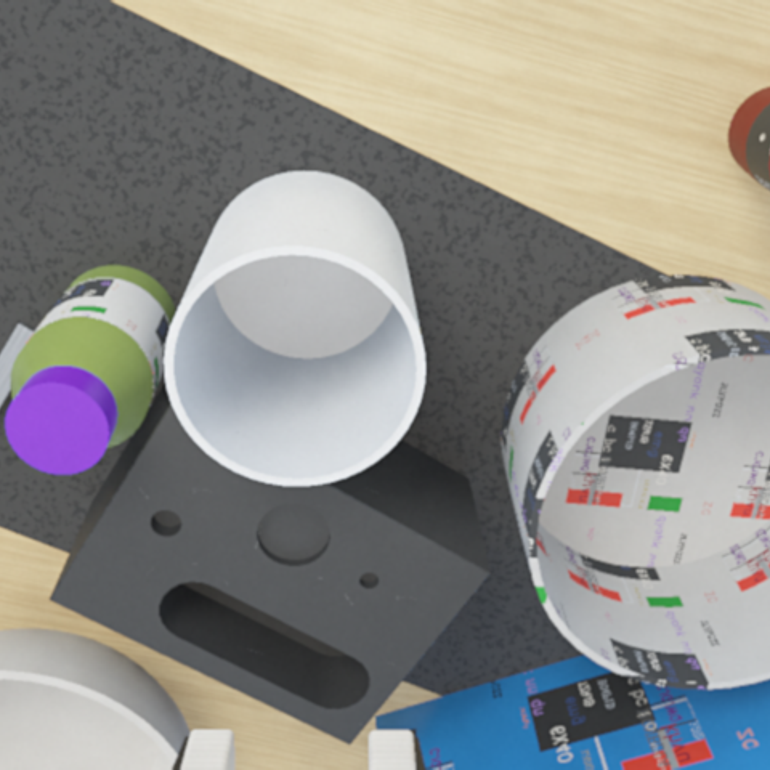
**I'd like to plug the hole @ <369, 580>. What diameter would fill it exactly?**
0.7cm

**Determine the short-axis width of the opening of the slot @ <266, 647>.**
2.5cm

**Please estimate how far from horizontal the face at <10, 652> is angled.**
84 degrees

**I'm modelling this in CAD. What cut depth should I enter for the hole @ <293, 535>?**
0.4cm

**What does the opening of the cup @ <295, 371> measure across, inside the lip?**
6.9cm

